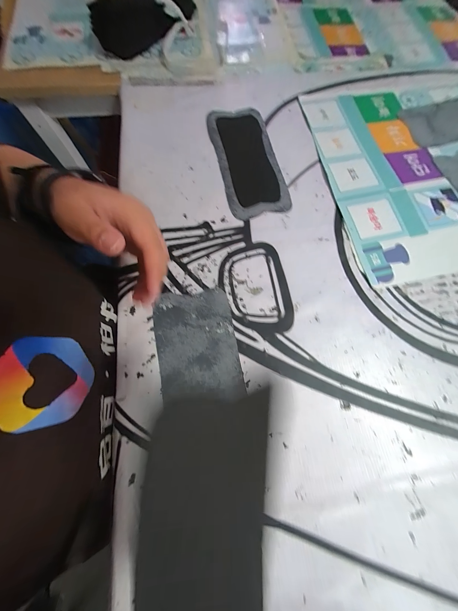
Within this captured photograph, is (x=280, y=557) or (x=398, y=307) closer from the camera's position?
(x=280, y=557)

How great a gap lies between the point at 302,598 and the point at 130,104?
720mm

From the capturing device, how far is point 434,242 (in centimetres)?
31.0

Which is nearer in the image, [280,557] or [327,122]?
[280,557]

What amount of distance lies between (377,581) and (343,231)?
1.305 ft

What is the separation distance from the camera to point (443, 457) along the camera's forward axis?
23.9cm

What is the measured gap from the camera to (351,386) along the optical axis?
0.26 meters

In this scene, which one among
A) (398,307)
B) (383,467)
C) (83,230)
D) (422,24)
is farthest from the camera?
(422,24)

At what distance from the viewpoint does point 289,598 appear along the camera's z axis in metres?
0.20

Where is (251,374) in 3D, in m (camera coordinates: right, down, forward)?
(0.028, 0.086, 0.261)

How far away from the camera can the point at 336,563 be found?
0.21 metres

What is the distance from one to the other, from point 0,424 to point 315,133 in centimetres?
53.3

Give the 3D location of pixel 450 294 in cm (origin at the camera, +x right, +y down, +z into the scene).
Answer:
(31.1, -1.6, 29.5)

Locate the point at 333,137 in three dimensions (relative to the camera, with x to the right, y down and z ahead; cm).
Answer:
(17.8, -28.6, 35.8)

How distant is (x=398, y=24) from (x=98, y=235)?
2.589 feet

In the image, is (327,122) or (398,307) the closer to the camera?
(398,307)

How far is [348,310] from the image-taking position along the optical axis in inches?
11.07

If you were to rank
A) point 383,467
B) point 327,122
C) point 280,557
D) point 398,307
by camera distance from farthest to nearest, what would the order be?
point 327,122 > point 398,307 > point 383,467 > point 280,557

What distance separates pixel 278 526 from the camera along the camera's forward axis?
214mm

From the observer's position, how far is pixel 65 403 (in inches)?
7.25

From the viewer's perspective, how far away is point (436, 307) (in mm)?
290

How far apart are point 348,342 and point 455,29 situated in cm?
75.0

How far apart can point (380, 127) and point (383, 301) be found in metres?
0.32
